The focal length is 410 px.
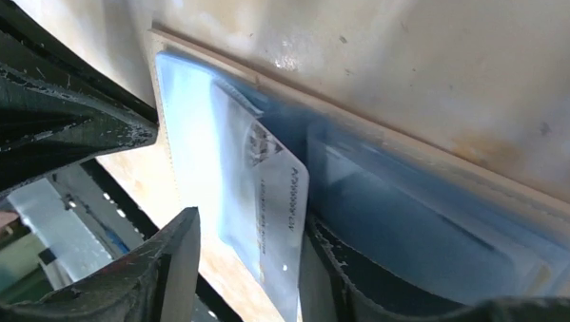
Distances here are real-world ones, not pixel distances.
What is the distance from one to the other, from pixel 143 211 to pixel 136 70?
129 millimetres

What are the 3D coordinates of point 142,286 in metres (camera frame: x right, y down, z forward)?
(-0.027, 0.024, 0.077)

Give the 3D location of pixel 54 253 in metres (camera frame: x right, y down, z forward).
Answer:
(-0.424, 0.170, 0.728)

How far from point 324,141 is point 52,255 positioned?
2.578 feet

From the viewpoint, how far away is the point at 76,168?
340mm

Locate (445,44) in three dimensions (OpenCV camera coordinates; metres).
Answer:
(0.034, -0.025, 0.088)

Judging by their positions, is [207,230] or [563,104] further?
[207,230]

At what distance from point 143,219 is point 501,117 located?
0.268m

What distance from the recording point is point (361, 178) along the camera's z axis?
0.119m

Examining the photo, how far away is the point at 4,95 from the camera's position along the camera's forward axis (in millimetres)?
134

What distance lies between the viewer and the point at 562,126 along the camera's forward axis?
0.082 meters

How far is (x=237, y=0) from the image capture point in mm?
120

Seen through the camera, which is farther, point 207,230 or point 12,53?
point 207,230

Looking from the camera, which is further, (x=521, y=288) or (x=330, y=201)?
(x=330, y=201)

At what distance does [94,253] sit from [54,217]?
0.117m

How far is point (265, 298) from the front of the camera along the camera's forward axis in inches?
8.75

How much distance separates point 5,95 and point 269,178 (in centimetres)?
9.5

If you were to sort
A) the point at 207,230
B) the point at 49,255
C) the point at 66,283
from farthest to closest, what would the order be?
the point at 66,283, the point at 49,255, the point at 207,230

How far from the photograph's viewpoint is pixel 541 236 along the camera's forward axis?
0.320ft

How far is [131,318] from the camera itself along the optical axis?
0.060 metres

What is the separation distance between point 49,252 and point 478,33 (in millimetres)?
843

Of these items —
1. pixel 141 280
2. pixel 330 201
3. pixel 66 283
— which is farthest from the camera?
pixel 66 283

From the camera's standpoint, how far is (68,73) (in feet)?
0.480
